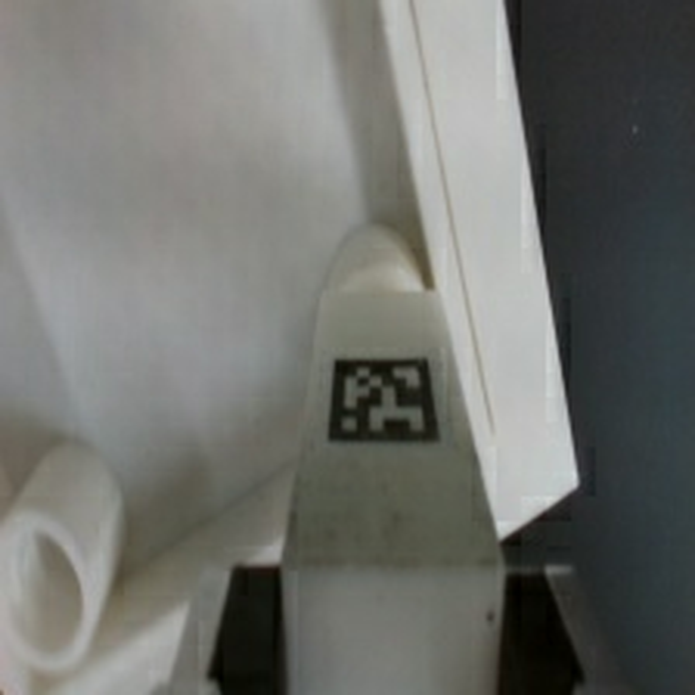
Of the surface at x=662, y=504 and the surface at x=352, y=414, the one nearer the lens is the surface at x=352, y=414.
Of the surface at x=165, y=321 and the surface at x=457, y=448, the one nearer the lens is the surface at x=457, y=448.
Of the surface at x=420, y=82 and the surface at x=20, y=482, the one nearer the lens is the surface at x=420, y=82.
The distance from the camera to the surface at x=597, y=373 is seventeen centimetres.
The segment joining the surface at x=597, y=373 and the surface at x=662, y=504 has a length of four centimetres.
